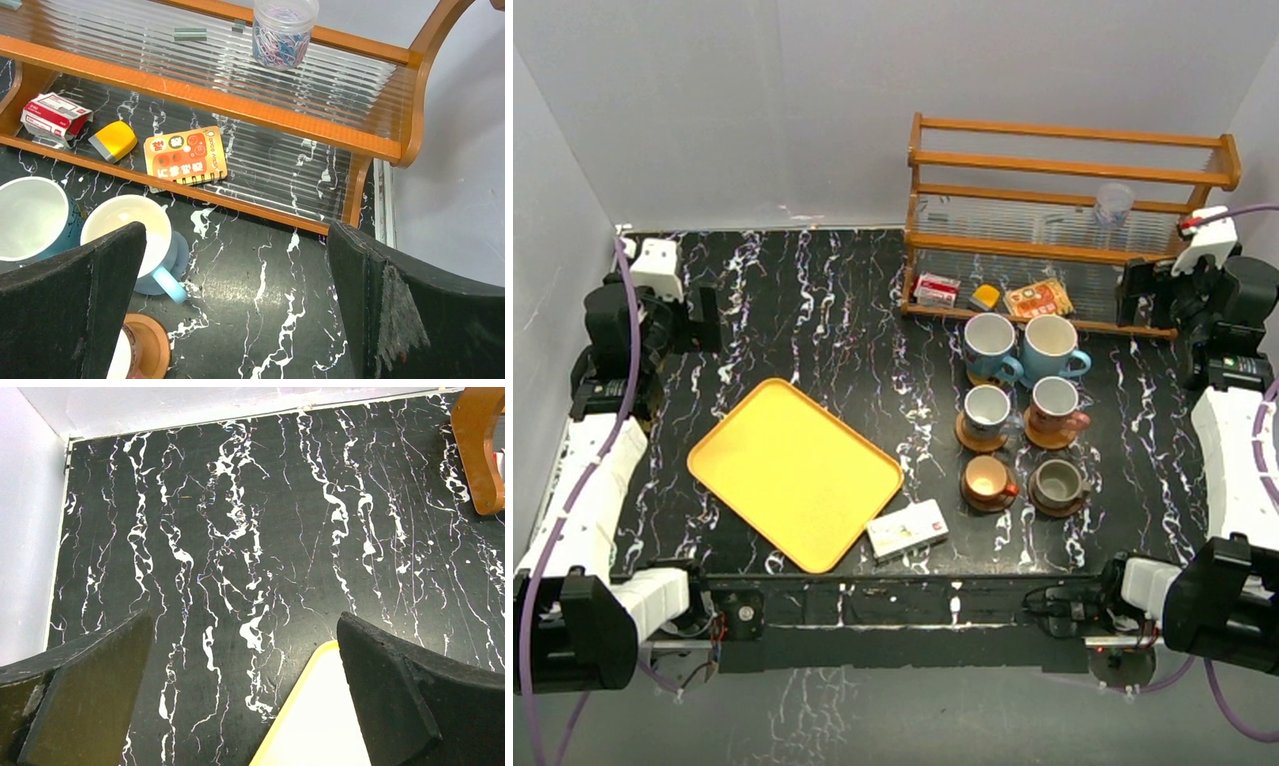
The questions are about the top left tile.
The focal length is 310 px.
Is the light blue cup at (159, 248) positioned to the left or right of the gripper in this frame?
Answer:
Left
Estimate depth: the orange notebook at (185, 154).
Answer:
16.7 in
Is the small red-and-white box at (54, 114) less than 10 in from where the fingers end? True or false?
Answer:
False
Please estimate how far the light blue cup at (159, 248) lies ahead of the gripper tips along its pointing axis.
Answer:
2.5 in
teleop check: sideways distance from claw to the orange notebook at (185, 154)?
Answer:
Left: 3.2 in
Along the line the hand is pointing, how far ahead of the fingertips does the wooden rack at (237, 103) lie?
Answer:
6.5 in
